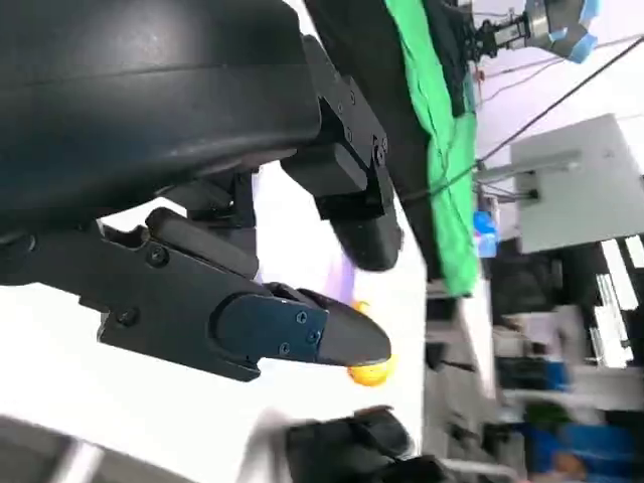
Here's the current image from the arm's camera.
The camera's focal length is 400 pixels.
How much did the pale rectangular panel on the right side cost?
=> The price of the panel cannot be determined from the photo.
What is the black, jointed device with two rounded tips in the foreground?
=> A robotic gripper
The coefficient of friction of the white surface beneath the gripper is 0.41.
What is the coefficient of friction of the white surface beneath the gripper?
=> 0.41
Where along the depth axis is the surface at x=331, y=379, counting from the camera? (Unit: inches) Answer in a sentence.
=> Relative to the camera, the surface at x=331, y=379 sits at a depth of 17.0 inches.
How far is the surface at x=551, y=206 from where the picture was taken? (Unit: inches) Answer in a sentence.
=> The distance from the camera to the surface at x=551, y=206 is 46.4 inches.
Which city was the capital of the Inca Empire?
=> The capital of the Inca Empire was Cusco.
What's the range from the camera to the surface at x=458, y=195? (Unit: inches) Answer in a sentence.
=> Judging by eye, the surface at x=458, y=195 is 33.7 inches from the camera.
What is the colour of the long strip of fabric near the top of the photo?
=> The long strip of fabric is bright green.
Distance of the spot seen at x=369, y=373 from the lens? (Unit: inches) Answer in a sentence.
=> The image puts the spot seen at x=369, y=373 at a depth of 19.0 inches.
